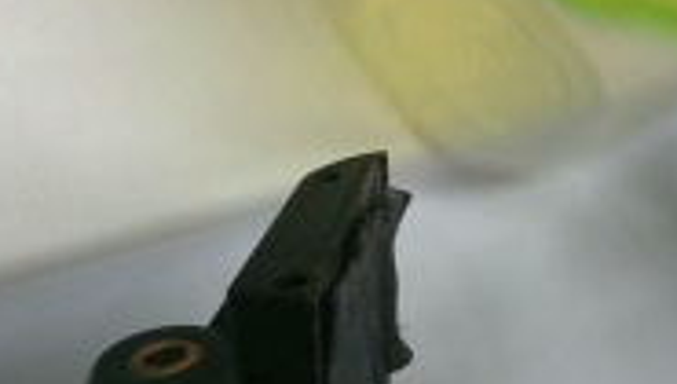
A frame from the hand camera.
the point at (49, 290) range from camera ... 14.3cm
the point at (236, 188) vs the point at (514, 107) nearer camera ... the point at (236, 188)
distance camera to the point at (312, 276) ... 7.5cm
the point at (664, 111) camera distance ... 23.4cm
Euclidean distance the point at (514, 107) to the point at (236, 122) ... 7.0cm
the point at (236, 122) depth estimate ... 16.0cm
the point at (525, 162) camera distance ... 20.0cm
